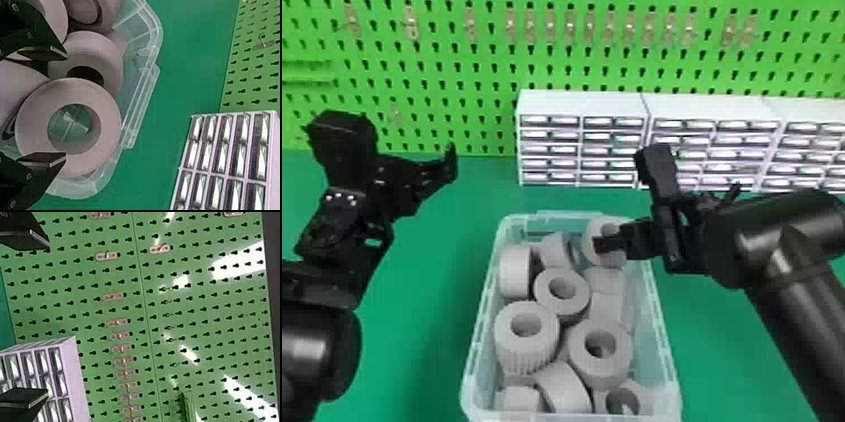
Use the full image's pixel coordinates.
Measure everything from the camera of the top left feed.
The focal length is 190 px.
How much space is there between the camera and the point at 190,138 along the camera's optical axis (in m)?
0.528

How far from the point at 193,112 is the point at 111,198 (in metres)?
0.350

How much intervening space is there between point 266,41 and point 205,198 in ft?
2.069

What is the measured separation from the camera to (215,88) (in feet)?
2.265

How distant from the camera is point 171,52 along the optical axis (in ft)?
1.787

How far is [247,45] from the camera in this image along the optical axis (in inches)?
29.52

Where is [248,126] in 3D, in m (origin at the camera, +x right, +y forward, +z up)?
(0.257, 0.431, -0.051)

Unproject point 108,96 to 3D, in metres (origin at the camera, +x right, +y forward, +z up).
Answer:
(-0.033, 0.199, 0.009)

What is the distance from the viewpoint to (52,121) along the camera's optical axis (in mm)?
313

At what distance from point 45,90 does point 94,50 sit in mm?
86

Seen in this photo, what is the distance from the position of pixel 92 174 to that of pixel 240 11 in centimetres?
101.0

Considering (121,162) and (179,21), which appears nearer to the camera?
(121,162)

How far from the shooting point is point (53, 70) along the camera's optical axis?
0.238m

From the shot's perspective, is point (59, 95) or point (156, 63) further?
point (156, 63)

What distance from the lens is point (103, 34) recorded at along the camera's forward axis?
11.25 inches

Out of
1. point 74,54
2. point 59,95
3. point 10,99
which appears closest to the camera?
point 59,95

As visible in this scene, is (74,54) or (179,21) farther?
(179,21)

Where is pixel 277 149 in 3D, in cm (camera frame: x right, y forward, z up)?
(30.9, 40.5, -9.9)

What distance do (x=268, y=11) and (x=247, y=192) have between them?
2.493ft

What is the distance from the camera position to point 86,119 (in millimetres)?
317

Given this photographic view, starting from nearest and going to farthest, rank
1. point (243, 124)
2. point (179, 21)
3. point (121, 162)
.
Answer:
point (121, 162) < point (243, 124) < point (179, 21)

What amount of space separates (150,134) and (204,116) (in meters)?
0.180

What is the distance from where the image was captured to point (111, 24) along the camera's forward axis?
0.865 feet
